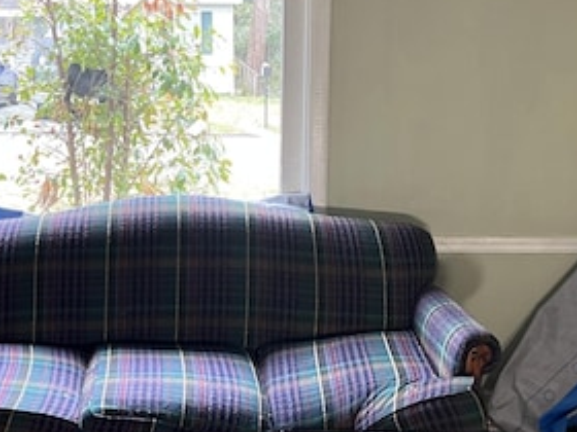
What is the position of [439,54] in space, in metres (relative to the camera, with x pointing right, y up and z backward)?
(0.53, 0.57, -3.32)

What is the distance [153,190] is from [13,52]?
693 millimetres

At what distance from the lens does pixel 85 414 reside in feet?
8.24

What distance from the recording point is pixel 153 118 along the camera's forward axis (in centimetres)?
332

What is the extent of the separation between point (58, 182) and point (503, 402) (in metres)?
1.76

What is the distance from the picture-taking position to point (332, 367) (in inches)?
112

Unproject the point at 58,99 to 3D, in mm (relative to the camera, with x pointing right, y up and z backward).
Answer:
(-815, 413, -3274)

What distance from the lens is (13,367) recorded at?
2.75 metres

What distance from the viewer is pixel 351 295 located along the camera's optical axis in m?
3.09

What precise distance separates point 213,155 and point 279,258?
0.53 meters

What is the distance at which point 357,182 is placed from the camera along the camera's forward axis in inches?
133

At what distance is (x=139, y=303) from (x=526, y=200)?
1.45 metres

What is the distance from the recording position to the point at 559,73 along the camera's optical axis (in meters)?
3.36

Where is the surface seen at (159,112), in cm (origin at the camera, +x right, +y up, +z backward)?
(-46, 37, -332)

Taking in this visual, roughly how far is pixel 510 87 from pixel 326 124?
664 millimetres

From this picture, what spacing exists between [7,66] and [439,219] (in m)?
1.64

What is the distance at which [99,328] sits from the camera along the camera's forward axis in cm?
299

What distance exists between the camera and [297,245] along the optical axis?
3108 mm
